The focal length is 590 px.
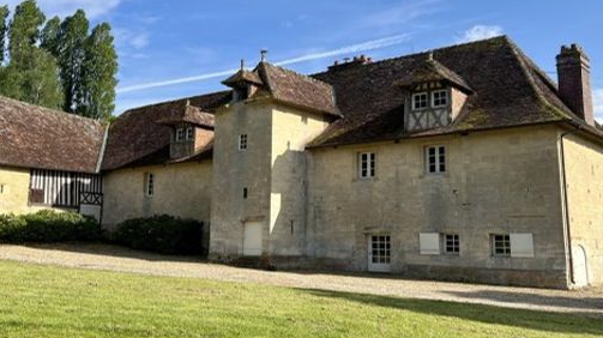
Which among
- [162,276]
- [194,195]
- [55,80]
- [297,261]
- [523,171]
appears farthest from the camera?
[55,80]

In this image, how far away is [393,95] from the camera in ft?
70.4

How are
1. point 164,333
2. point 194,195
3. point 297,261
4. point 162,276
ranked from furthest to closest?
1. point 194,195
2. point 297,261
3. point 162,276
4. point 164,333

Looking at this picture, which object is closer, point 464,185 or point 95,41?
point 464,185

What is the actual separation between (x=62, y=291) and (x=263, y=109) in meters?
12.3

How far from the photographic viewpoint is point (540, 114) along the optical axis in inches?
673

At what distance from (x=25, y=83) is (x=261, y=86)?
26.8 meters

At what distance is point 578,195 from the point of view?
58.6 ft

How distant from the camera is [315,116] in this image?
22.0m

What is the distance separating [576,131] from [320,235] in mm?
8617

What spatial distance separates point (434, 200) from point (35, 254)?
12960 mm

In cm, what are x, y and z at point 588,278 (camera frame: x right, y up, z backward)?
(833, -320, -1788)

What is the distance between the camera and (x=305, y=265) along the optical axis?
20643 mm

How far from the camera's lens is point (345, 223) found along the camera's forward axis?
66.6 ft

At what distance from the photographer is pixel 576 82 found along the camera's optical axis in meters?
19.4

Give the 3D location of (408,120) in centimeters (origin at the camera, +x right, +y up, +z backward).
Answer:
(341, 156, -1934)

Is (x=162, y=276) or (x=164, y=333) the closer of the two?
(x=164, y=333)

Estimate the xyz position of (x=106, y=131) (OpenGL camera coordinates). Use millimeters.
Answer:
(-10296, 1989, -30755)

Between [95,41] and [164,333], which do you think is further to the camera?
[95,41]

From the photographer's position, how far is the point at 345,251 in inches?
795

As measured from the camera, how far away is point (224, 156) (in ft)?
71.1

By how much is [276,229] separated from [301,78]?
6313 millimetres

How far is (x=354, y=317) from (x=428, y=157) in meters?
11.4
